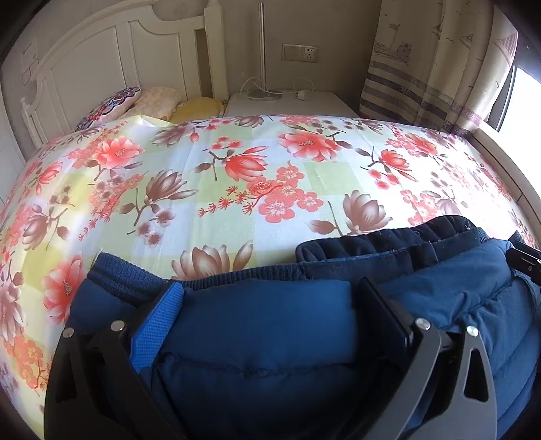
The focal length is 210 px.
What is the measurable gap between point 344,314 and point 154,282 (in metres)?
0.114

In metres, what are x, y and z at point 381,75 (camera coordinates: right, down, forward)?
(0.432, -0.567, 0.570)

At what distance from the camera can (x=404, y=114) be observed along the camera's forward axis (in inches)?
24.17

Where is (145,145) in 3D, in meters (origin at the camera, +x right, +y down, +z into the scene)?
(-0.199, -0.123, 0.275)

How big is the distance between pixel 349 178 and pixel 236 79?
892mm

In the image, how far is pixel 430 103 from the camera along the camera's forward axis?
0.445 m

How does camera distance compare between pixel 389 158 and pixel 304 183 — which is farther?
pixel 389 158

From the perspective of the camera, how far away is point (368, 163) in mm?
238

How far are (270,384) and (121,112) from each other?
900 mm

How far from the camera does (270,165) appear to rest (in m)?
0.230

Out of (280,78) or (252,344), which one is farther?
(280,78)

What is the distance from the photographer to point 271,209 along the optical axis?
7.46 inches

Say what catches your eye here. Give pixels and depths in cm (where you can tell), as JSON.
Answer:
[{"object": "white bedside table", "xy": [287, 102], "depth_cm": 75.0}, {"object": "white headboard", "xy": [101, 54]}, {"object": "thick blue padded jacket", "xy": [271, 332], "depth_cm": 8.9}, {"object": "flowered bed", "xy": [237, 190], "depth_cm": 20.5}, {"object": "curtain", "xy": [436, 61]}]

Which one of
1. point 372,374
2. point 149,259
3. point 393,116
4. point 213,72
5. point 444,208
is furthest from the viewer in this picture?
point 213,72

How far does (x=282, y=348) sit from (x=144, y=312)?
0.064 metres

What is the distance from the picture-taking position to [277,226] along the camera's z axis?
0.178 m

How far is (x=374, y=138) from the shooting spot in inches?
11.17

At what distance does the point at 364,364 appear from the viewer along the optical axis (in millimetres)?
73
